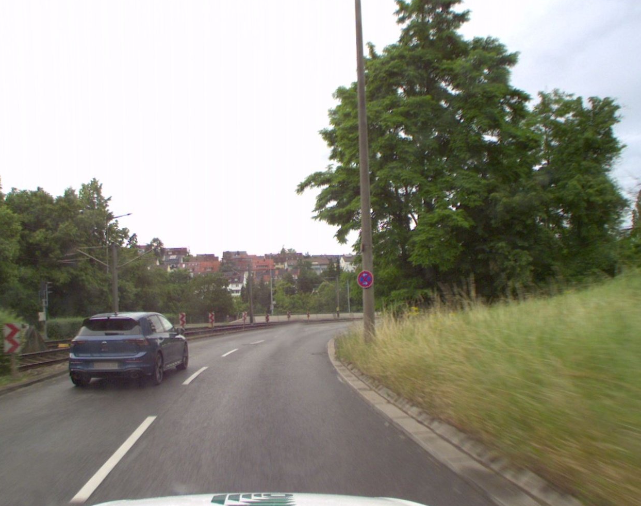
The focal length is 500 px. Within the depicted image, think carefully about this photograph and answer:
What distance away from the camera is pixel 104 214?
49040 millimetres

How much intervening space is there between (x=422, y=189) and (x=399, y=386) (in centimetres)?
1738

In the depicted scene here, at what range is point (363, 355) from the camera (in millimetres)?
10569

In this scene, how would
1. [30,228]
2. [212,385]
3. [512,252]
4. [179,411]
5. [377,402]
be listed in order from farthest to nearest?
[30,228]
[512,252]
[212,385]
[377,402]
[179,411]

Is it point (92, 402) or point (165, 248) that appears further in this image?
point (165, 248)

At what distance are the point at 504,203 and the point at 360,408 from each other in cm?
1735

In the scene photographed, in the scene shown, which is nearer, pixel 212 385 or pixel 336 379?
pixel 212 385

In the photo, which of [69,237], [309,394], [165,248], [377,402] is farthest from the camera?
[69,237]

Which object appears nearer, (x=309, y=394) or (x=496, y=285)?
(x=309, y=394)

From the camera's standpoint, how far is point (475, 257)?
24.6m

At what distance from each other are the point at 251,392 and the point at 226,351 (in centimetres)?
879

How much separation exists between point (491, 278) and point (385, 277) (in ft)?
15.8

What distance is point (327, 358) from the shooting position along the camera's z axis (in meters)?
14.7

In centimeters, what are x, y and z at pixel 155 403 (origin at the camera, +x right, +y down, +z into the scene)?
(-265, 236, 748)

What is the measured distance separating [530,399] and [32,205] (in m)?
51.0

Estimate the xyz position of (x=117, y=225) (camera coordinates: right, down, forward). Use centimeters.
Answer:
(-2229, -299, 5230)

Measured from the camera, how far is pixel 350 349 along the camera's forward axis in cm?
1224

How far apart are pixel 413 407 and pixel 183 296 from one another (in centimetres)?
6987

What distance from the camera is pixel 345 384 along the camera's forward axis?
9.50 metres

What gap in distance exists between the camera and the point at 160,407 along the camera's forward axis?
712 centimetres

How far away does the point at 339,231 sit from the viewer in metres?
26.3

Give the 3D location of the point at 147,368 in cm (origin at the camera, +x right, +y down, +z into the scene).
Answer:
(-317, 206, 854)

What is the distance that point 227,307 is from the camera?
68.3 meters
